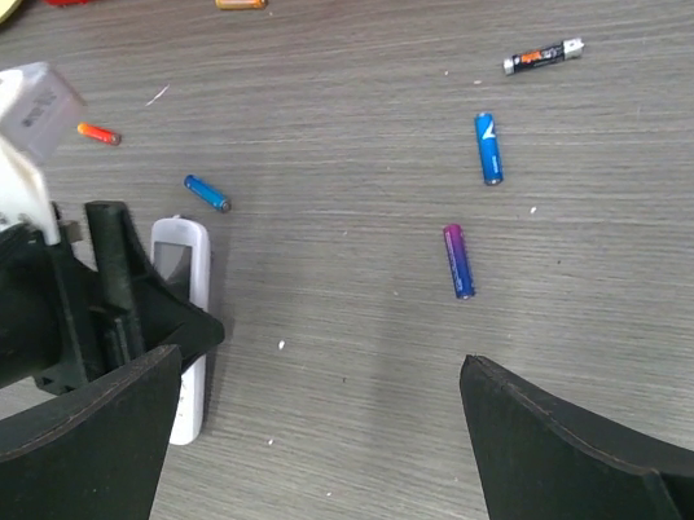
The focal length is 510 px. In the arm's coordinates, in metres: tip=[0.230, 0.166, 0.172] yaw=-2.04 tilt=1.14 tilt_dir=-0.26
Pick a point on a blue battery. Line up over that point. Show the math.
Blue battery: at (487, 148)
Spot straight below the gripper: (433, 388)
Error right in the picture ≈ 0.039 m
Error up in the picture ≈ 0.135 m
Picture right, in the arm's axes = (cos(yaw), sin(yaw)) = (cos(-2.04), sin(-2.04)) = (-0.452, -0.892)
Picture up, in the arm's axes = (-sin(yaw), cos(yaw)) = (0.892, -0.452)
Move = error right * picture right + error up * picture up = 0.039 * (-0.452, -0.892) + 0.135 * (0.892, -0.452) = (0.103, -0.096) m
New position = tip + move = (0.230, 0.166) + (0.103, -0.096) = (0.333, 0.070) m
Distance to move = sqrt(0.103^2 + (-0.096)^2) = 0.141 m
Lined up before the move (within 0.02 m)? 0.141 >= 0.02, so no
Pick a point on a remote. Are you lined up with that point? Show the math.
Remote: at (190, 404)
Spot straight below the gripper: (433, 388)
Error right in the picture ≈ -0.147 m
Error up in the picture ≈ -0.009 m
Picture right, in the arm's axes = (cos(yaw), sin(yaw)) = (cos(-2.04), sin(-2.04)) = (-0.452, -0.892)
Picture up, in the arm's axes = (-sin(yaw), cos(yaw)) = (0.892, -0.452)
Move = error right * picture right + error up * picture up = -0.147 * (-0.452, -0.892) + (-0.009) * (0.892, -0.452) = (0.058, 0.135) m
New position = tip + move = (0.230, 0.166) + (0.058, 0.135) = (0.288, 0.301) m
Distance to move = sqrt(0.058^2 + 0.135^2) = 0.147 m
Lined up (within 0.02 m)? 0.147 >= 0.02, so no
